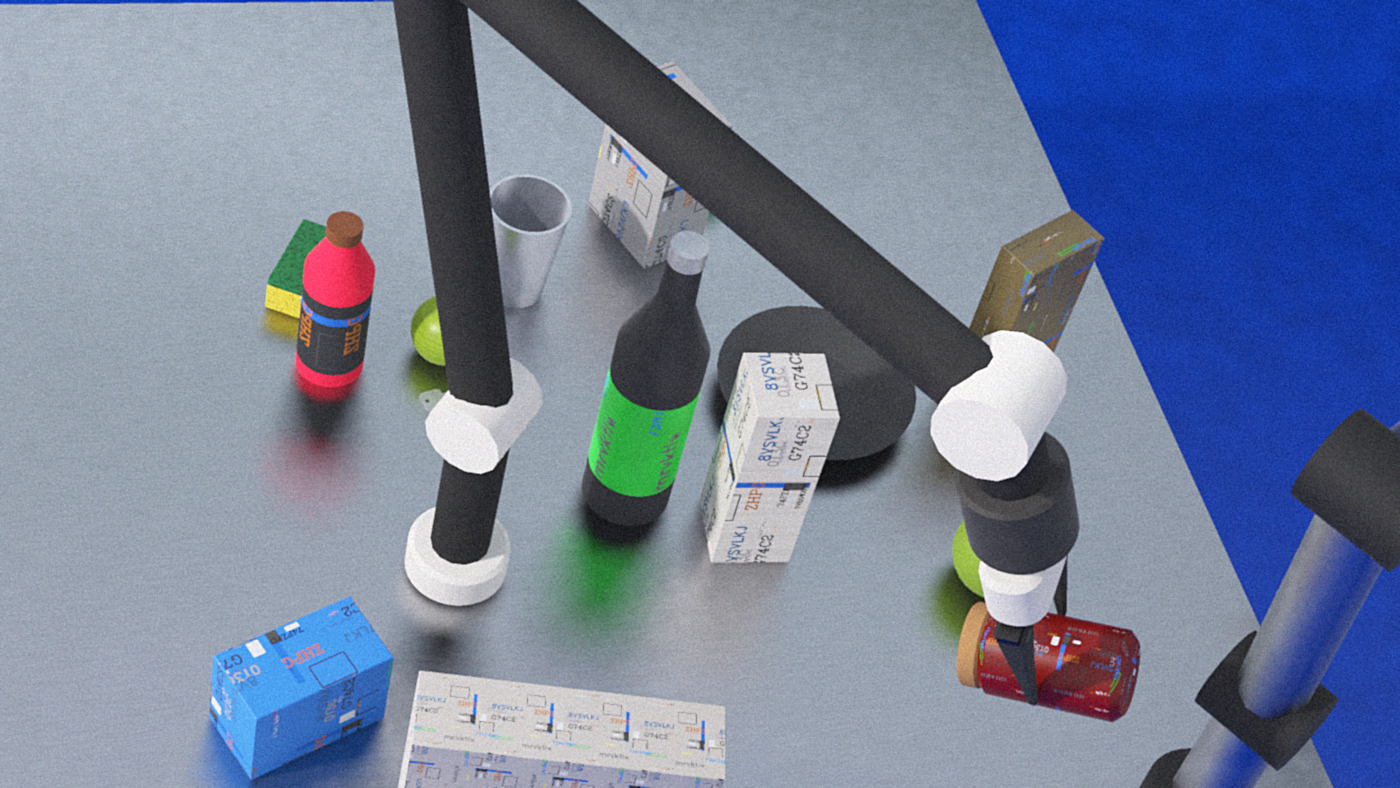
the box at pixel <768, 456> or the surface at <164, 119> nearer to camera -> the box at pixel <768, 456>
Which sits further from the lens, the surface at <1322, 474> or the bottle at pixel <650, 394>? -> the bottle at pixel <650, 394>
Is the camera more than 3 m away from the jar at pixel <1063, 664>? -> no
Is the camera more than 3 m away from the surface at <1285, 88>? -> yes
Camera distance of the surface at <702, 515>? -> 2.09 m
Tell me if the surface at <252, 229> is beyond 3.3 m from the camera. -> no
